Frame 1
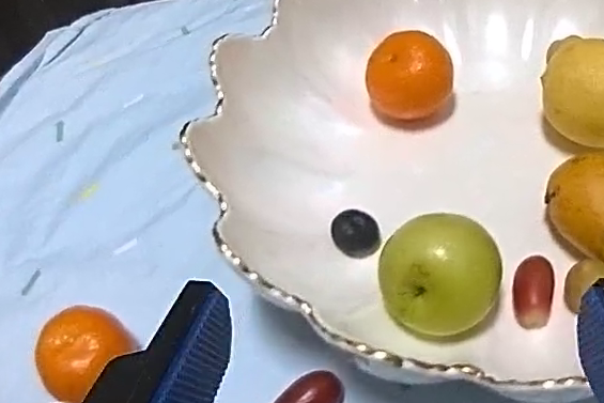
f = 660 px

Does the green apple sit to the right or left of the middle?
right
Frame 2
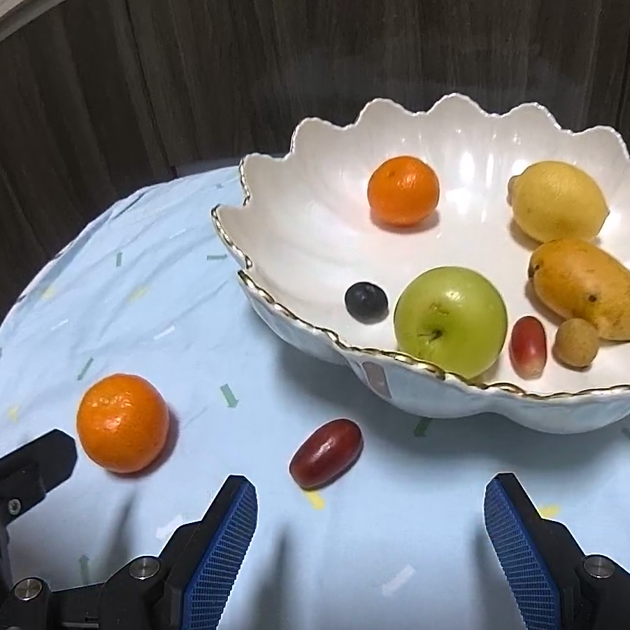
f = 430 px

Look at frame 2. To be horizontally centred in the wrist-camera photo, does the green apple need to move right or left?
left
